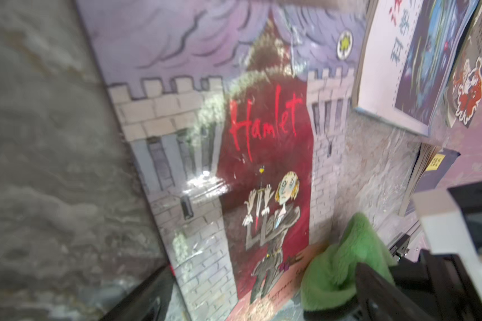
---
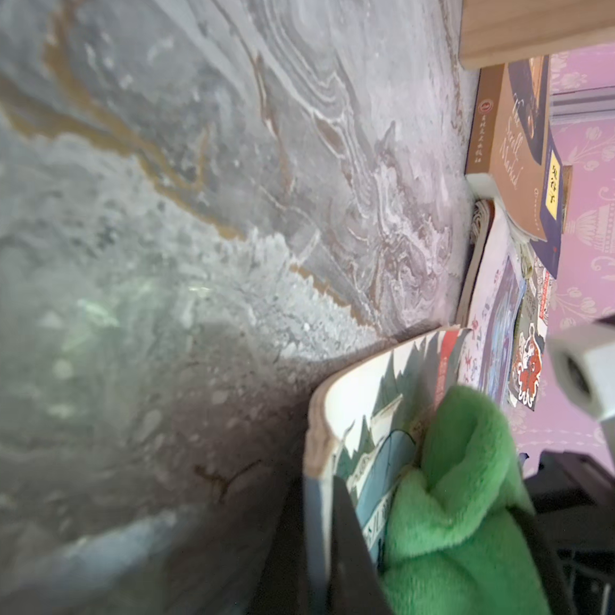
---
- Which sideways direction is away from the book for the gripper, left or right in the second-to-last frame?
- Left
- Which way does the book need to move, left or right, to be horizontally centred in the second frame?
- Left
